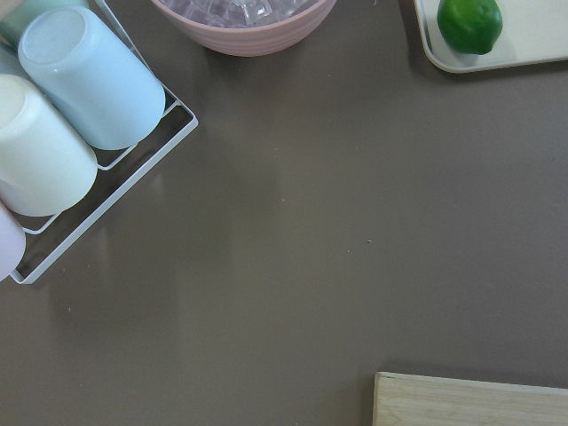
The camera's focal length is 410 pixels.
**Question:** Looking at this photo, what's the depth of pixel (450, 397)?
1. 0.093m
2. 0.183m
3. 0.357m
4. 0.048m
**Answer:** 3

**Question:** Can you tell how far pixel (233, 89) is from the camera?
1. 0.421m
2. 0.947m
3. 0.631m
**Answer:** 1

**Question:** What's the distance to pixel (383, 323) from the camera position?
1. 0.253m
2. 0.173m
3. 0.371m
4. 0.544m
**Answer:** 3

**Question:** Need depth of pixel (365, 122) from the camera.
1. 0.229m
2. 1.300m
3. 0.728m
4. 0.408m
**Answer:** 4

**Question:** Pixel (233, 89) to pixel (383, 323), how far?
1. 0.174m
2. 0.271m
3. 0.420m
4. 0.652m
**Answer:** 2

**Question:** Next, the distance between pixel (38, 248) and pixel (365, 122).
1. 0.339m
2. 0.034m
3. 0.158m
4. 0.073m
**Answer:** 1

**Question:** Depth of pixel (274, 65) from the viewer?
1. 0.766m
2. 0.424m
3. 2.505m
4. 1.386m
**Answer:** 2

